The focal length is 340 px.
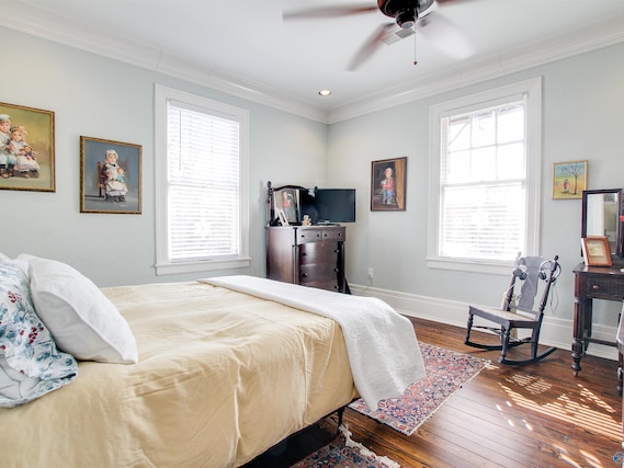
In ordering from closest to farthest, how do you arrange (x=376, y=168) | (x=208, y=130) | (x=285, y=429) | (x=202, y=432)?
(x=202, y=432) < (x=285, y=429) < (x=208, y=130) < (x=376, y=168)

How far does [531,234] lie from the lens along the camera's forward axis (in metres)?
3.26

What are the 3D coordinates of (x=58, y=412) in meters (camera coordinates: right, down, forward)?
(-0.65, 0.46, 0.85)

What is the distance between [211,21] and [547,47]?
3.01 m

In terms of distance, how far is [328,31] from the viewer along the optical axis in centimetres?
288

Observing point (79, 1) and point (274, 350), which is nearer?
point (274, 350)

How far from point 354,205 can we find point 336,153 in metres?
0.98

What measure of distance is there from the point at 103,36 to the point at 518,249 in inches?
170

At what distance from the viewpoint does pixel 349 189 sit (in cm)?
458

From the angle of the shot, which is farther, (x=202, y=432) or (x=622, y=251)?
(x=622, y=251)

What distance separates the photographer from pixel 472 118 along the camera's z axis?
12.1 ft

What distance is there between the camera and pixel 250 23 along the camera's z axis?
2776 millimetres

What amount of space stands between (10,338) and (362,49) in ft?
8.60

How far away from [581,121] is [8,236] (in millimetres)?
4826

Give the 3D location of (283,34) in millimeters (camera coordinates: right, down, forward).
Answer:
(-252, -1751, 2938)

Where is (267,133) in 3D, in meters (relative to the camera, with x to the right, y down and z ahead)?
(-0.58, -1.28, 4.26)

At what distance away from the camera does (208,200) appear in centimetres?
374

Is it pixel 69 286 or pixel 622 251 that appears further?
pixel 622 251

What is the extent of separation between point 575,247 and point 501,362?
4.19 feet

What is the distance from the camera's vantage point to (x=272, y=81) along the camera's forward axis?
12.9ft

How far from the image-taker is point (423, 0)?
2.02 meters

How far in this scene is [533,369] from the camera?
2638 mm

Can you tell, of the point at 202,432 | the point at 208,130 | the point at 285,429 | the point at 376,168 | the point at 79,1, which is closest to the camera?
the point at 202,432
